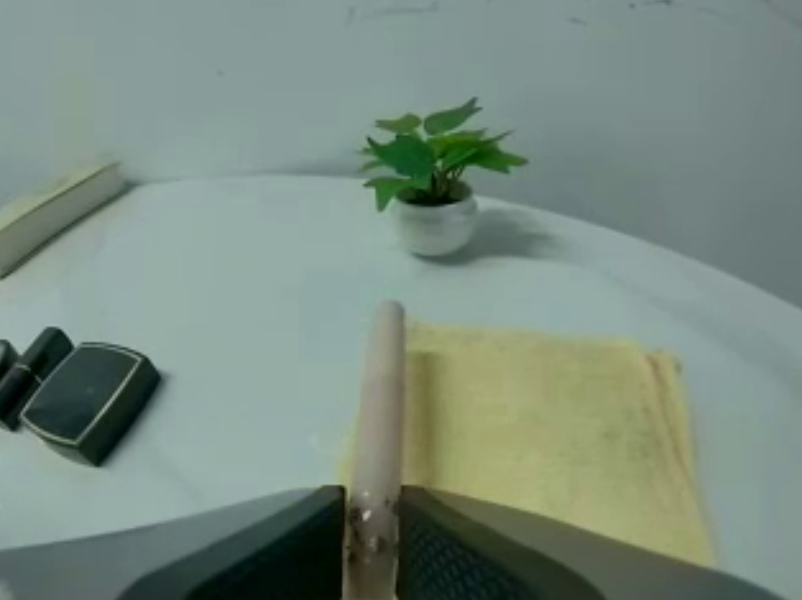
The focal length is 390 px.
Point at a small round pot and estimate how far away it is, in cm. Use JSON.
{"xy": [427, 233], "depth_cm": 24.8}
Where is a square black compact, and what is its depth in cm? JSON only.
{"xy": [100, 386], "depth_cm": 17.7}
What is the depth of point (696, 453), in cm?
13.6
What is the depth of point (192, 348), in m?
0.22
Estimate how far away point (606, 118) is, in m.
0.33
